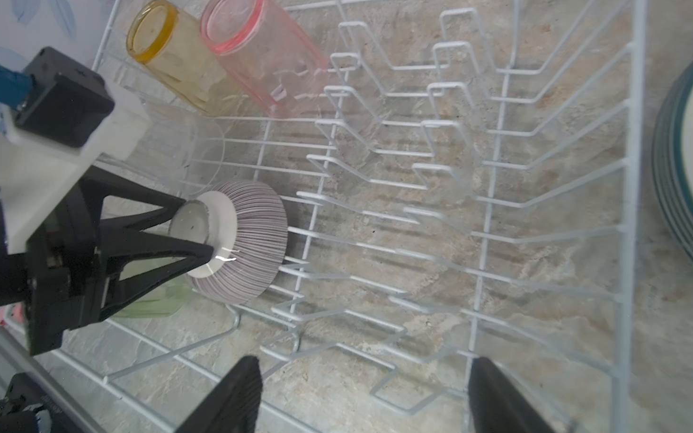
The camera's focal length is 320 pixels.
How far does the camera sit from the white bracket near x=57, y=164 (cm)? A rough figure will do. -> Roughly 17 centimetres.
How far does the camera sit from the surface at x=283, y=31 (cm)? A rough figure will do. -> Roughly 25 centimetres.
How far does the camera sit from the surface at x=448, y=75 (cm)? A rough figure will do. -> Roughly 28 centimetres.
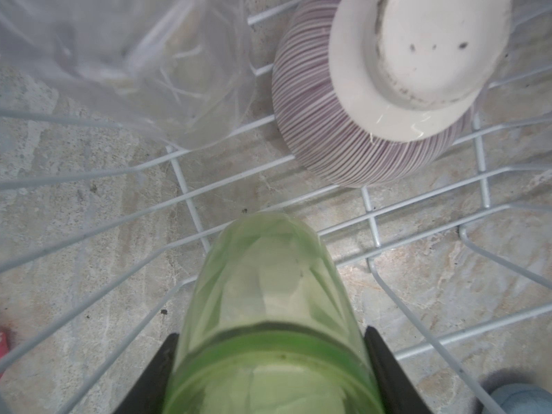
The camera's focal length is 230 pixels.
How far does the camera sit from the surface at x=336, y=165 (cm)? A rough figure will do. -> Roughly 13 centimetres.
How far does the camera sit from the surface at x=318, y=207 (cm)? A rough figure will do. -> Roughly 18 centimetres.
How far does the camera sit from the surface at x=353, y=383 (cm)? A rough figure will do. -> Roughly 6 centimetres.
